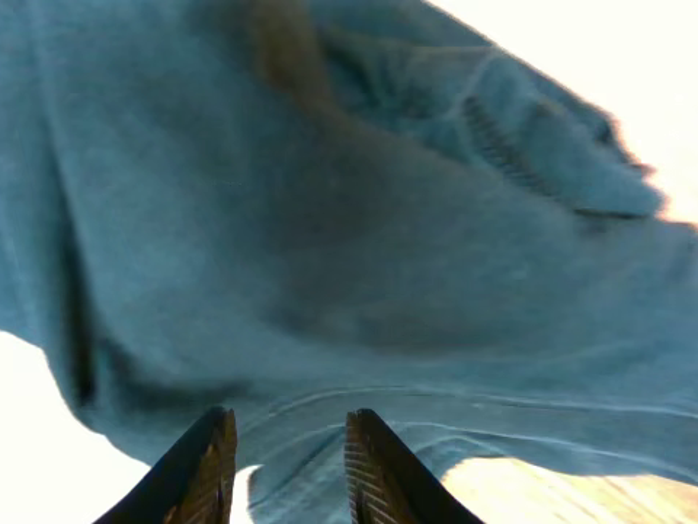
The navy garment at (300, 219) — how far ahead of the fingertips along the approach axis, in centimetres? 8.4 centimetres
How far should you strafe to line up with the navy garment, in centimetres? 0.4 centimetres to the right
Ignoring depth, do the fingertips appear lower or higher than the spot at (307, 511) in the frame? higher
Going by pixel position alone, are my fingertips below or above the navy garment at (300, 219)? below
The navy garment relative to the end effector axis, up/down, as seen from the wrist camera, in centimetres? 1.5 centimetres up
